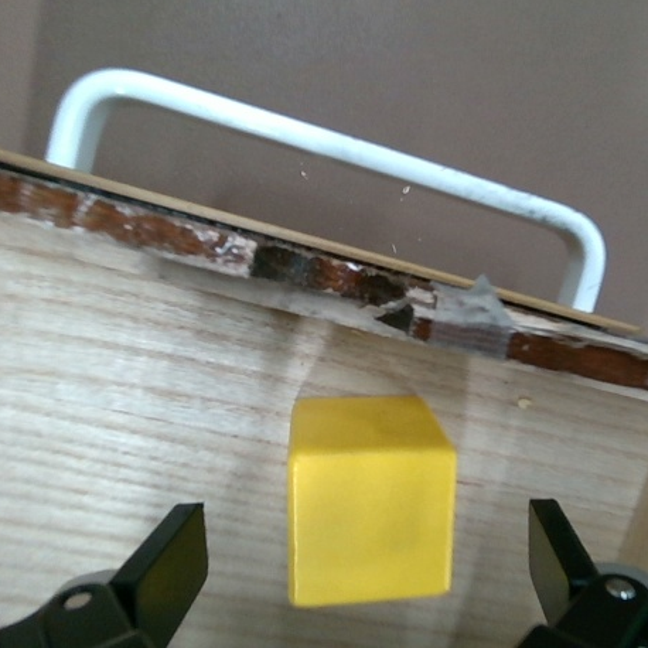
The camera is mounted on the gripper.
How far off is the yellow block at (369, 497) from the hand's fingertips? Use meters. 0.018 m
